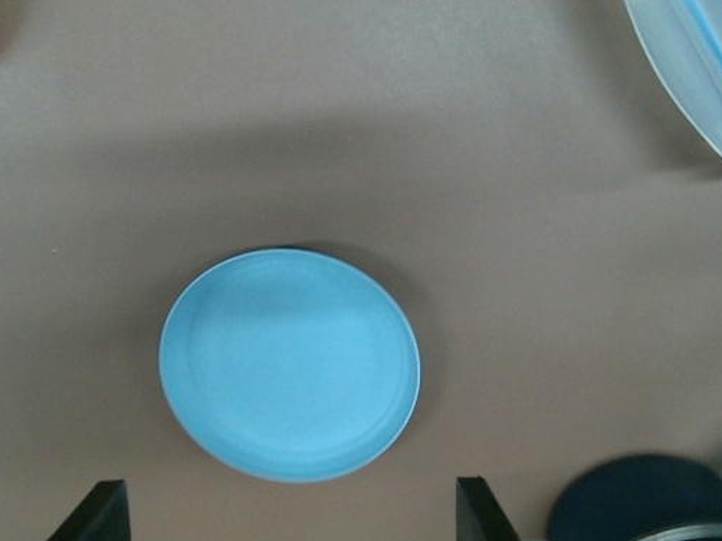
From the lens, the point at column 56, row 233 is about 41.2 centimetres away.
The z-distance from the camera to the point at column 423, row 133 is 38.4 centimetres.
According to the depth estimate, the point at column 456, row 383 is 44.4 centimetres from the camera.
